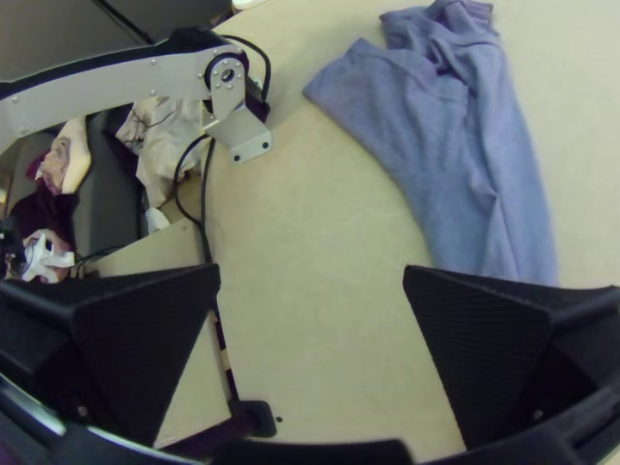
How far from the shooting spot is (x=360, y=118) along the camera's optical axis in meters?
0.270

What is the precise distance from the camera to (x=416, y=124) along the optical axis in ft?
0.764

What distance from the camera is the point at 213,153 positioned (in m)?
0.359

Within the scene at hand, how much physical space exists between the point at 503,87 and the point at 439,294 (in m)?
0.248

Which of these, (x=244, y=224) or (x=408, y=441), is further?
(x=244, y=224)

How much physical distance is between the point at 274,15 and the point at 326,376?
0.494m

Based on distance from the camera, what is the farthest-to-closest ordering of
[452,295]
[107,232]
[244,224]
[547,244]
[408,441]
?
[107,232]
[244,224]
[408,441]
[547,244]
[452,295]

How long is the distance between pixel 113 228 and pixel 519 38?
1613 millimetres

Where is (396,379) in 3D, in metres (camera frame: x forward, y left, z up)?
(0.236, -0.076, -0.134)

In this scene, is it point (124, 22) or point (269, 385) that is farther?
point (124, 22)

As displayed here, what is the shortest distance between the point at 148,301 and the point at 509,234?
0.849 feet

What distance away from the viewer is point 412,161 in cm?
23.9

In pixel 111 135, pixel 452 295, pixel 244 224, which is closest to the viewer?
pixel 452 295

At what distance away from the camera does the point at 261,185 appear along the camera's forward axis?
32.2 centimetres

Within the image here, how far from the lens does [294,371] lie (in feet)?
0.899

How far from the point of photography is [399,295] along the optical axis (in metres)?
0.248

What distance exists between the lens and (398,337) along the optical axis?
0.242 metres

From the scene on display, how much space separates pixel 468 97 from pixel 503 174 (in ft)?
0.252

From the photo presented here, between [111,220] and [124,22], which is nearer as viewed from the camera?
[124,22]

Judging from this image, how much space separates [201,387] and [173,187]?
25.8 cm

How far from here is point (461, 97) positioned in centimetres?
21.5

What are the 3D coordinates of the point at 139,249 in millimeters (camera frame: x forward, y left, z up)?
(398, 260, -32)

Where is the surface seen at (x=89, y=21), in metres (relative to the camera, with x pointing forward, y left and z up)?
(0.630, 0.814, 0.727)
